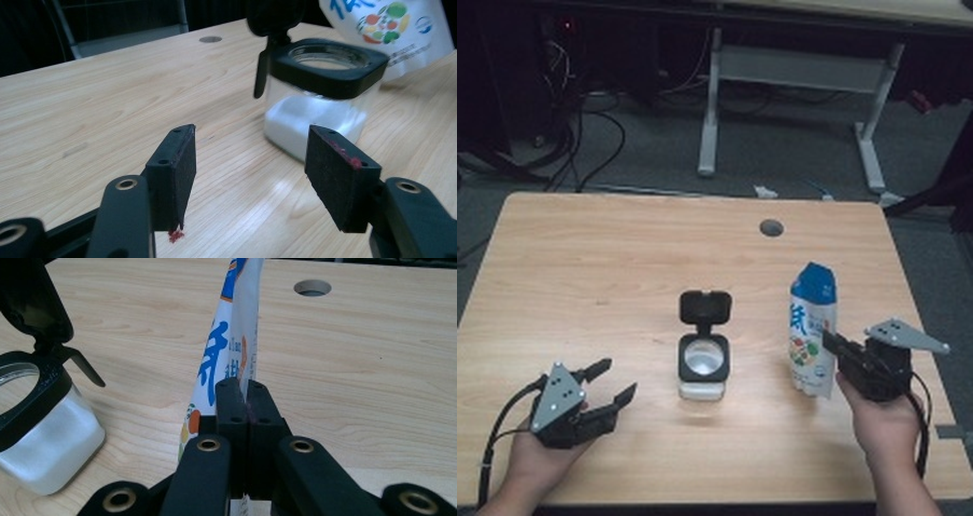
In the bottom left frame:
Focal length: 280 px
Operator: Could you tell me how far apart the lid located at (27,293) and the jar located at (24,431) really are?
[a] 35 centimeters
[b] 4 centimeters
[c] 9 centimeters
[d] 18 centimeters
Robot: [c] 9 centimeters
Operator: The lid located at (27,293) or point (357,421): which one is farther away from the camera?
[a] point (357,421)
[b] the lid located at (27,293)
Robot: [a] point (357,421)
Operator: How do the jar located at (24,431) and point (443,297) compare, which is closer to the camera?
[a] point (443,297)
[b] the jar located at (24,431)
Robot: [b] the jar located at (24,431)
